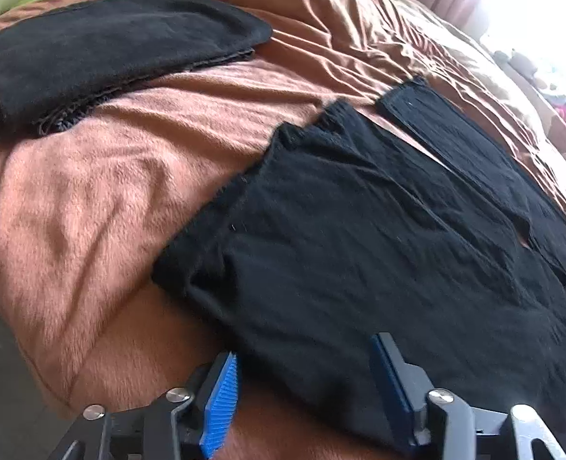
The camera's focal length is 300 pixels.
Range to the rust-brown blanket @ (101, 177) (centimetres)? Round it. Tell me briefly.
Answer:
The rust-brown blanket @ (101, 177) sits 13 cm from the camera.
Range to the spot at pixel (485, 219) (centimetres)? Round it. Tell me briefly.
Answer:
The spot at pixel (485, 219) sits 23 cm from the camera.
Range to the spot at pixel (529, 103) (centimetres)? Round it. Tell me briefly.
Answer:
The spot at pixel (529, 103) sits 77 cm from the camera.
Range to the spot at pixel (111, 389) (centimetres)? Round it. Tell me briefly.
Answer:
The spot at pixel (111, 389) sits 8 cm from the camera.
